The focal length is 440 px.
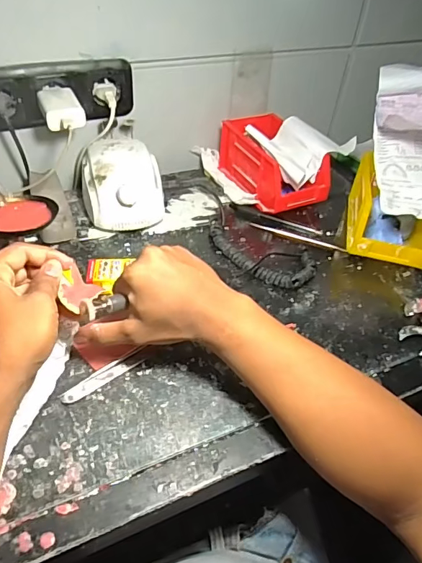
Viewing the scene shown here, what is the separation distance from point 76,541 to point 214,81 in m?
0.62

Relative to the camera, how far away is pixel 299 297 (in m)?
0.54

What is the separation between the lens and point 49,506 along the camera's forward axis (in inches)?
13.90

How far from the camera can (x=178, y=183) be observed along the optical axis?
658mm

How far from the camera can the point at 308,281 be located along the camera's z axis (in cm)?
56.7

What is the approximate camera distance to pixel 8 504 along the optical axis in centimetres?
34.9

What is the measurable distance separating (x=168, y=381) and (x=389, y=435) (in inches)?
8.27

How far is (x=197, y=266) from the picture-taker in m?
0.43

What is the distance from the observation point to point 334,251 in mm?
612

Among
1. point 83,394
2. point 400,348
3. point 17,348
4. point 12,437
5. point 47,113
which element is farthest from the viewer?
point 47,113

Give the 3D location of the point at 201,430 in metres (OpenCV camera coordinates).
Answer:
(-0.009, 0.139, 0.408)

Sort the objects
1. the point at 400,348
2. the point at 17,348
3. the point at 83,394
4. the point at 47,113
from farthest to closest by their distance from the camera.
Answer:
the point at 47,113 > the point at 400,348 > the point at 83,394 > the point at 17,348

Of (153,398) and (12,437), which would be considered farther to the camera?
(153,398)

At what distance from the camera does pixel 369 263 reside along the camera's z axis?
59.7 centimetres

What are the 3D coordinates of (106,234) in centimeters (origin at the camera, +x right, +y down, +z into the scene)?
(-14.2, -6.4, 60.4)

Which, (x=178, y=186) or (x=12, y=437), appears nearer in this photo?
(x=12, y=437)

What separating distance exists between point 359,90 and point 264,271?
0.47 meters

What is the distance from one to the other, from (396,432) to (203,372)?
19.0 cm

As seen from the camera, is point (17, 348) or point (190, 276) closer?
point (17, 348)

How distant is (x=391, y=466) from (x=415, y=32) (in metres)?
0.98

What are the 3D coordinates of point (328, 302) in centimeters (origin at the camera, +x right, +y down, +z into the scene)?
(14.5, 2.5, 53.8)

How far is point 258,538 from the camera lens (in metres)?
0.46

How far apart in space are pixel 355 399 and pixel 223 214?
36.4 cm
